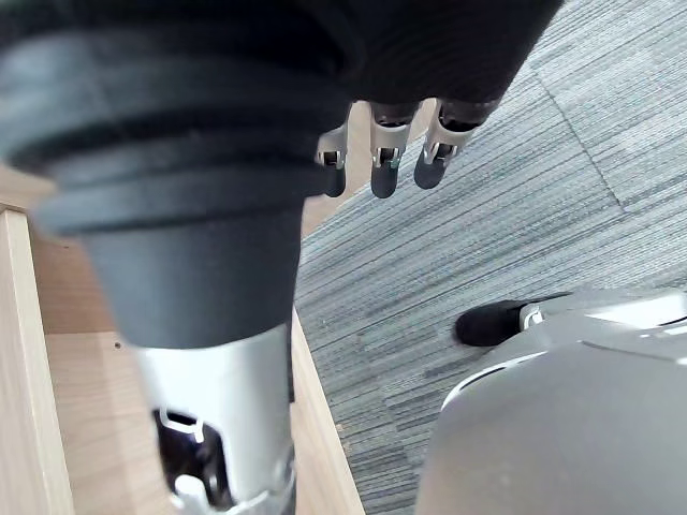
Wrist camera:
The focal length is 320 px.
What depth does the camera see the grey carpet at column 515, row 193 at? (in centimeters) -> 54.4cm
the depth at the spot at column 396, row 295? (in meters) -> 0.614m
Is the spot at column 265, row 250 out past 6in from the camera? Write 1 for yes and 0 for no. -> 0
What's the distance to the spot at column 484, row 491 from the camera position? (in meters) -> 0.099m
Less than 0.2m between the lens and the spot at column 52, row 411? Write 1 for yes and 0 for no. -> 0
